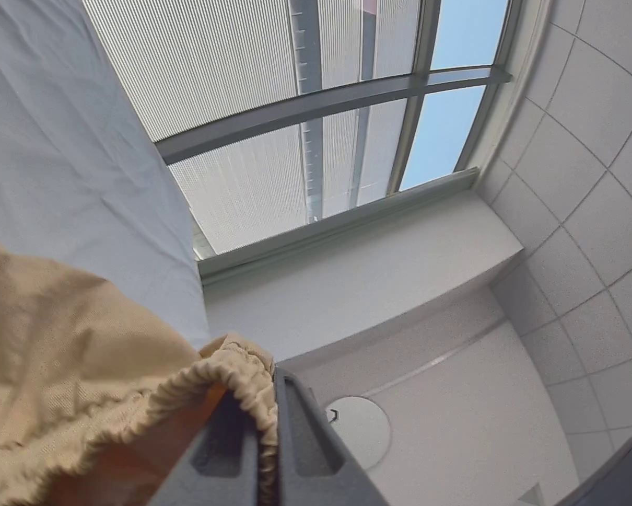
Operator: At what distance from the camera does point <370, 264> appear (m)?
Robot: 2.20 m.
Operator: What's the camera's distance to point <286, 325> (m)?
Robot: 1.94 m.
Operator: does the camera sit more than 1 m from point <365, 333>
Robot: Yep.
Operator: Depth of point <317, 102> from the viewer (m)?
Robot: 1.36 m.
Operator: the depth at point <428, 31> (m)?
Robot: 1.26 m.
Operator: 1.3 m — is point <458, 289> closer than that to the camera?
Robot: Nope.
Operator: Depth reading at point <434, 196> (m)?
Robot: 2.50 m.
Operator: Point <428, 31> to point <286, 325>, how far (m)?
Robot: 2.11 m.
